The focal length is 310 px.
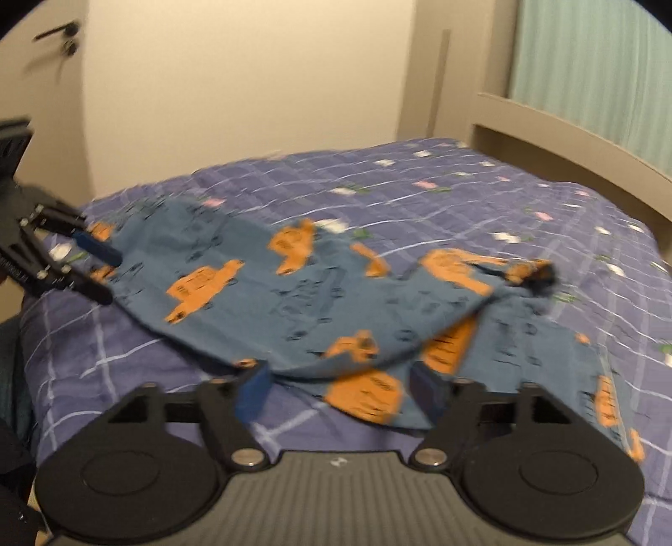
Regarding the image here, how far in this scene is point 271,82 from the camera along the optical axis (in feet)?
3.978

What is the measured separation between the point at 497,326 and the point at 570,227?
50.9cm

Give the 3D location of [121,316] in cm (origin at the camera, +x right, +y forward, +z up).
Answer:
(-19.6, 22.9, -2.1)

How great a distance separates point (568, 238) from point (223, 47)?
4.672ft

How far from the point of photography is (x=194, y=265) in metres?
0.298

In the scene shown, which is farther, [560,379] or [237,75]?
[237,75]

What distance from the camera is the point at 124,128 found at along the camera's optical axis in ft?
2.945

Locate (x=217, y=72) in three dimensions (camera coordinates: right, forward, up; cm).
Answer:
(-53.0, 102.4, 95.8)

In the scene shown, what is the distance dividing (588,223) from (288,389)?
0.807 m

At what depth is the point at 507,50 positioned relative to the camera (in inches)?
53.83

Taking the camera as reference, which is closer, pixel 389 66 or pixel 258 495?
pixel 258 495

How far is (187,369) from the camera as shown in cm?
20.3

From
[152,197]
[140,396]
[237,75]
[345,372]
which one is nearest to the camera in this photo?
[140,396]

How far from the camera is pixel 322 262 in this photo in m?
0.326

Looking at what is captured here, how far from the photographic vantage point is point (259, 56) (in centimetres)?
109.2

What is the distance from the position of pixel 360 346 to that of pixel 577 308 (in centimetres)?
28.5

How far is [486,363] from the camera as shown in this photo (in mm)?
210

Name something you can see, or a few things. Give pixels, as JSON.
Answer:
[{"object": "door", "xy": [42, 84]}]
